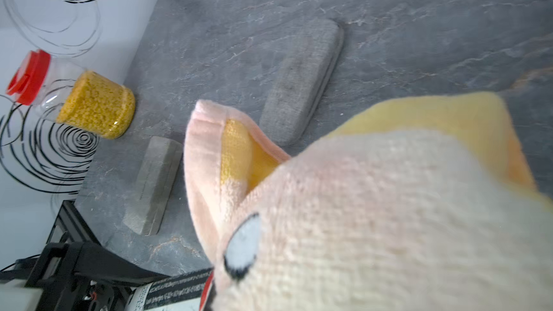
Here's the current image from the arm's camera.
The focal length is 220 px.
* **width of the smaller grey block at (154, 185) (mm):** 71
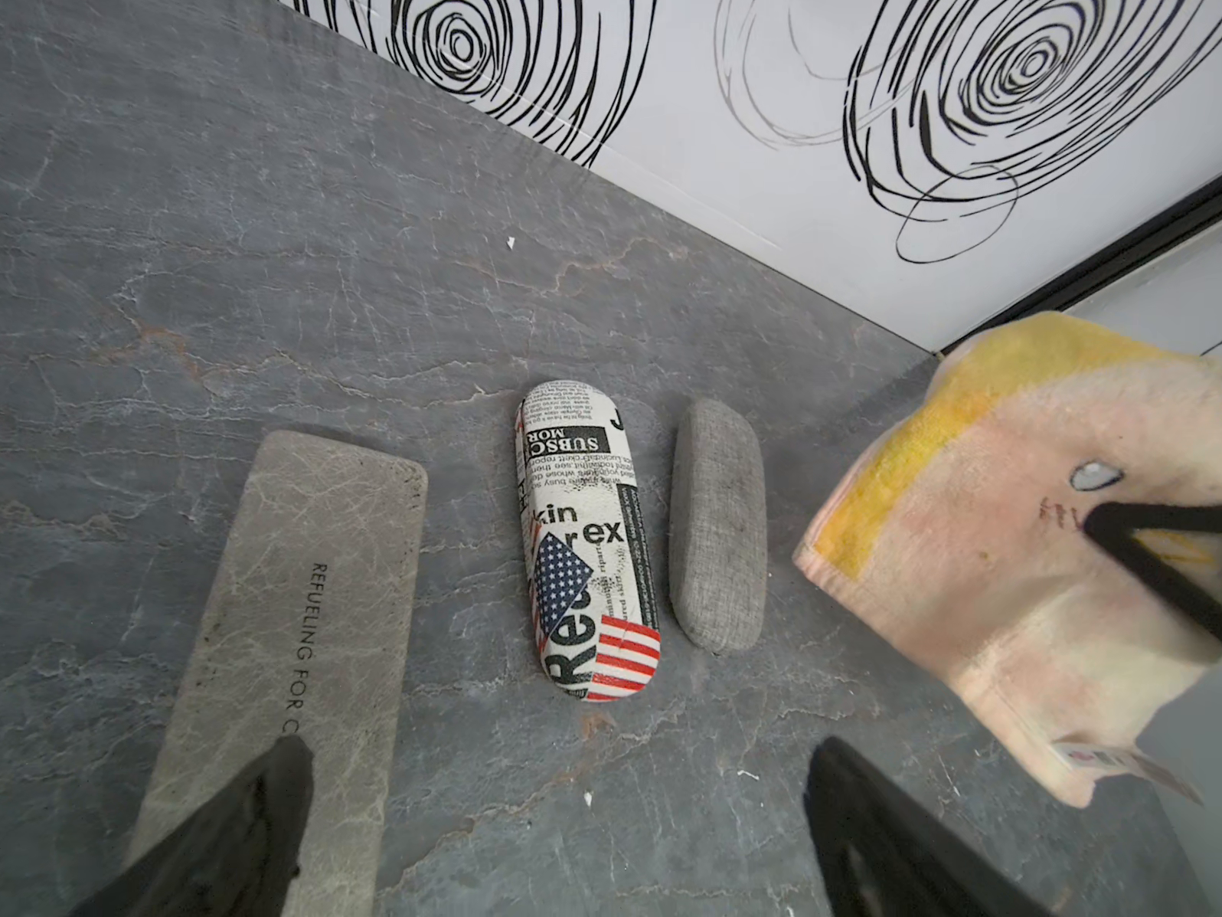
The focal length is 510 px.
* **width of the newspaper-print case at (589, 546) (mm):** 62
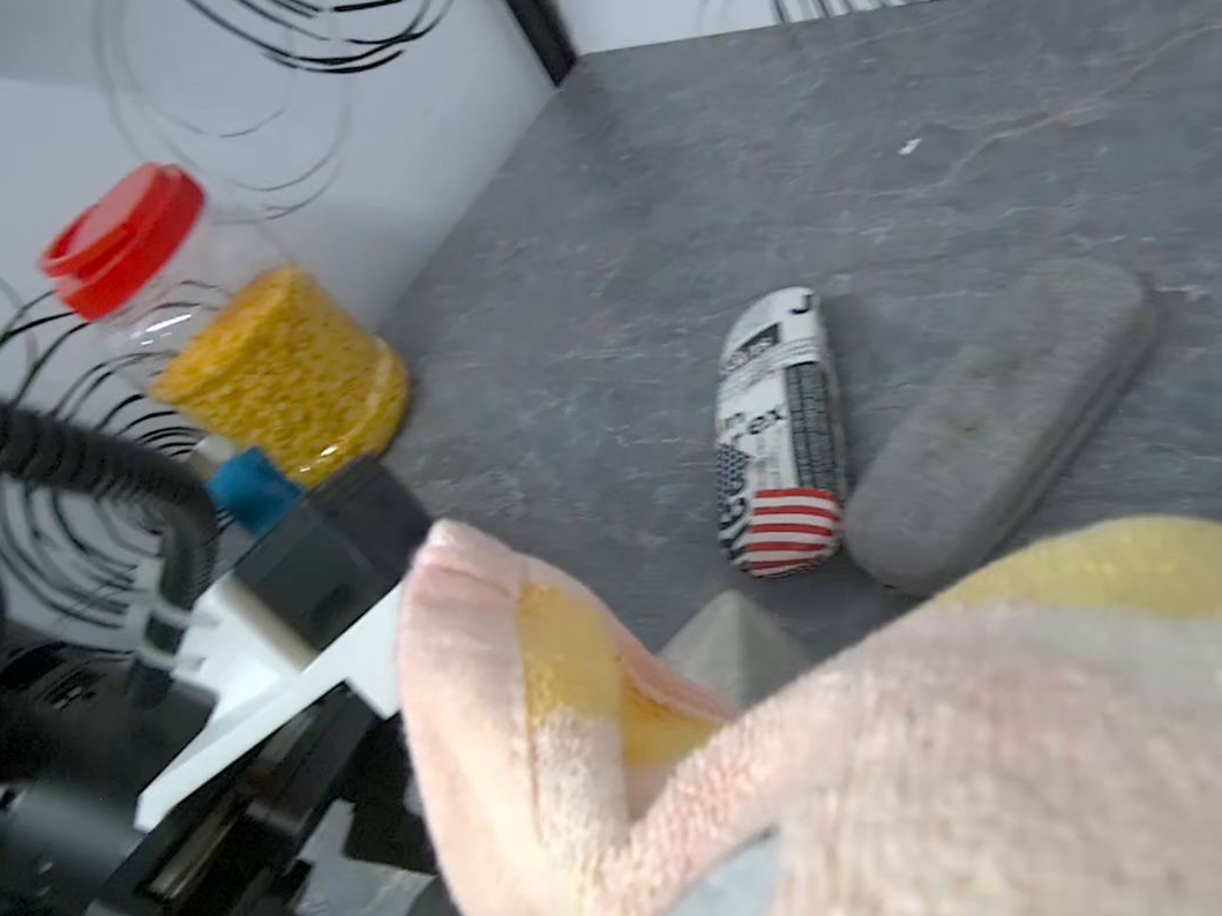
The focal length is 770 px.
* **width of the flag at (781, 433) (mm):** 65
